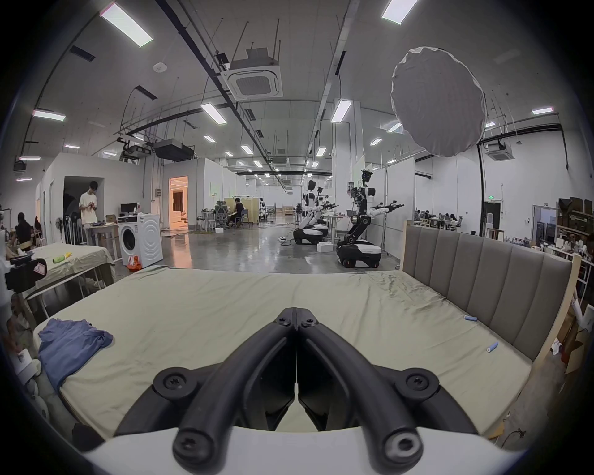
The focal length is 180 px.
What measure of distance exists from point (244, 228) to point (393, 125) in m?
8.065

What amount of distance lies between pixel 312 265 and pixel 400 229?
167.2 centimetres

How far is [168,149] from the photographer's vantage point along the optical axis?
16.240ft

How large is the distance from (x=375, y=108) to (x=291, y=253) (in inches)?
261.71

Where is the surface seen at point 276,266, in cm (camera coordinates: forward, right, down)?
(274.2, -32.3, 44.5)

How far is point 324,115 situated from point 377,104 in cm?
222.5

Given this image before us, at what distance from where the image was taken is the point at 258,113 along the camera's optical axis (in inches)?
244.36

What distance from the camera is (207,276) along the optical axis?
1004 mm

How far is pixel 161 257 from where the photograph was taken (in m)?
2.565

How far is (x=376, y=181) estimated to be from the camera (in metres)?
3.673

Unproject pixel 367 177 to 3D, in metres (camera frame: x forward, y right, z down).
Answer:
(2.550, 1.124, -0.956)

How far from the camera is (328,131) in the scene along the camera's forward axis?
659.9 centimetres

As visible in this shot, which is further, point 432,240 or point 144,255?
point 144,255

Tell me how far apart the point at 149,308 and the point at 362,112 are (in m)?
8.272

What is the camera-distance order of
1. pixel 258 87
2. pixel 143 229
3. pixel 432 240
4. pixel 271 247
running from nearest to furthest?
pixel 432 240
pixel 143 229
pixel 258 87
pixel 271 247

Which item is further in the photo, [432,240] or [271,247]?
[271,247]

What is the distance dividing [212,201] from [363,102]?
7.475m

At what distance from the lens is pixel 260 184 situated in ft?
25.804

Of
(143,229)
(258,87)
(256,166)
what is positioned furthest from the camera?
(256,166)

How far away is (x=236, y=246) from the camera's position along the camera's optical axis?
13.137ft

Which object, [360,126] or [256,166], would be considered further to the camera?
[256,166]

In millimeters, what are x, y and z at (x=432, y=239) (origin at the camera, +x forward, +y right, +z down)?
(822, 786, 9)

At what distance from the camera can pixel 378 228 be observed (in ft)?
12.060
